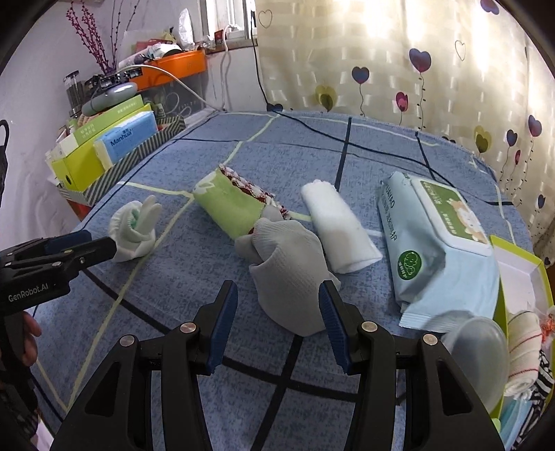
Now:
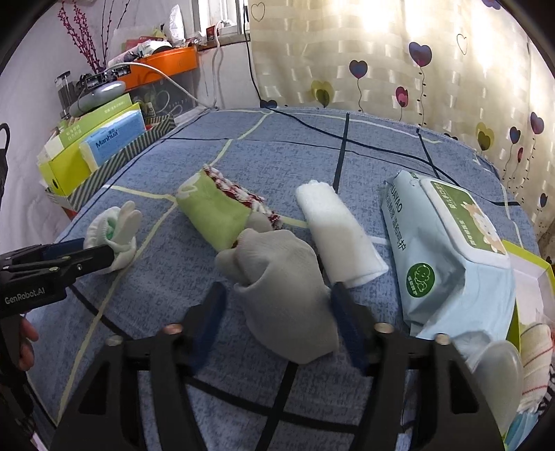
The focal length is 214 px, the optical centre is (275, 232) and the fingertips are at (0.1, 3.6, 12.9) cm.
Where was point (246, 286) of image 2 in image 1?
[260, 264]
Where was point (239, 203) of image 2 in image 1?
[254, 198]
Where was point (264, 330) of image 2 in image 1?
[274, 307]
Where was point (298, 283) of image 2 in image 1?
[304, 264]
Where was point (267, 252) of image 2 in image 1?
[279, 237]
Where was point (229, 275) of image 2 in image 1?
[246, 256]
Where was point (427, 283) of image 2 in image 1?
[415, 267]
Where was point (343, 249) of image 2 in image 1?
[342, 239]
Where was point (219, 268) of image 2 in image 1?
[237, 250]
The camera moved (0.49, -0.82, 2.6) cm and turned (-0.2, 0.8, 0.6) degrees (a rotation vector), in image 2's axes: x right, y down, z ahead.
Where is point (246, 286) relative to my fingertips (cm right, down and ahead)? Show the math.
Same point in image 1: (260, 264)
Lens distortion: small
Without the rotation = (260, 264) rotated by (0.2, -0.8, -0.6) degrees = (257, 263)
Shift in y = 263 - 286 = -23 px
Pixels from centre = 263 - 232 = 31 px
Depth = (focal length * move down - pixels from centre * move ahead) / shift = (214 * (-0.82) - 31 * 2.6) / (-23) = (-175.48 - 80.6) / (-23) = -256.08 / (-23) = 11.1 cm
Right of the camera = (x - centre x) * depth / focal length = (246 - 275) * 11.1 / 214 = -1.5 cm
Down from the camera = (y - centre y) * depth / focal length = (286 - 232) * 11.1 / 214 = 2.8 cm
Offset = (right, down, depth) - fingertips = (-1.5, 2.8, 11.1) - (0.1, 3.6, 12.9) = (-1.6, -0.8, -1.8) cm
Would closing now pinch that exact spot? maybe
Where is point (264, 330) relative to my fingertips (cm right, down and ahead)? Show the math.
Same point in image 1: (274, 307)
Lens distortion: too large to triangulate
Estimated depth ≈ 11.1 cm
Right of the camera ≈ -0.6 cm
Down from the camera ≈ 5.5 cm
Offset = (right, down, depth) - fingertips = (-0.6, 5.5, 11.1) - (0.1, 3.6, 12.9) = (-0.7, 1.9, -1.8) cm
Would closing now pinch that exact spot? maybe
